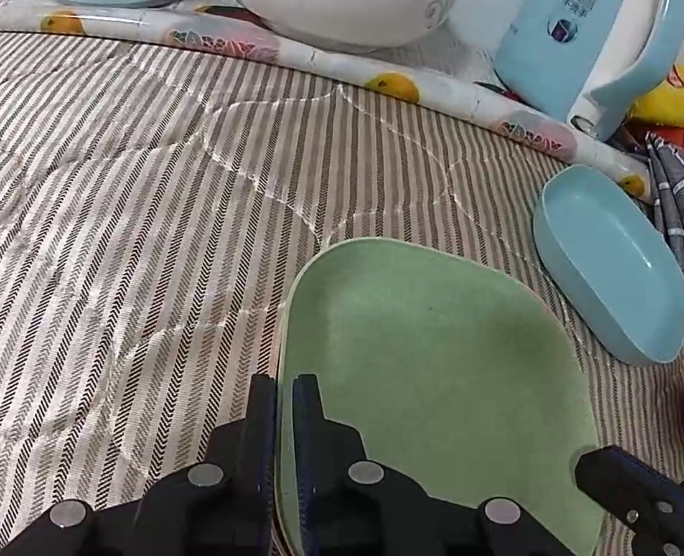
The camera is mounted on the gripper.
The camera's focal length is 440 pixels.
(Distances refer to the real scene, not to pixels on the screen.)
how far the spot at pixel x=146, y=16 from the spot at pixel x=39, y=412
26.3 cm.
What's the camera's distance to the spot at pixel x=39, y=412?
12.8 cm.
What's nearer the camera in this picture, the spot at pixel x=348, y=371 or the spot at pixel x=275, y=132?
The spot at pixel x=348, y=371.
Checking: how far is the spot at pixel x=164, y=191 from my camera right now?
19.9 cm.
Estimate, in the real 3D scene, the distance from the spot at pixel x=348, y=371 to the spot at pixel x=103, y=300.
10.2 cm.
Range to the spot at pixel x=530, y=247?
26.1 cm.
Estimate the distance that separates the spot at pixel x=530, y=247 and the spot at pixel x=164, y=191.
21.6 cm.
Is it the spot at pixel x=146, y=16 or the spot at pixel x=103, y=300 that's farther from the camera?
The spot at pixel x=146, y=16.
